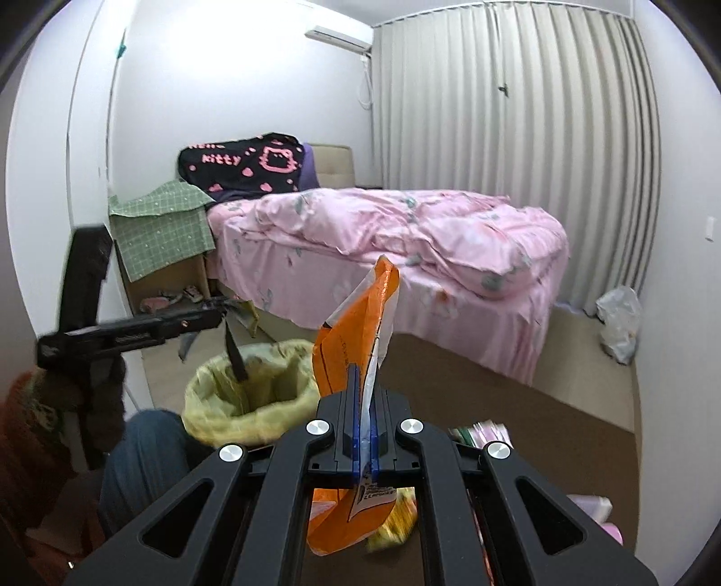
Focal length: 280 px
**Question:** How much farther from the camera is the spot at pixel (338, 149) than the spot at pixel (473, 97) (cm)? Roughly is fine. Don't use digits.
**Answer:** sixty-three centimetres

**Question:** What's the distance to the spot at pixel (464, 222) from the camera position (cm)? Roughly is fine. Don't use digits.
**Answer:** fifty-seven centimetres

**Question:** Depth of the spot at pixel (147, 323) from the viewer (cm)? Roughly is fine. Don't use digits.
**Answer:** fifteen centimetres

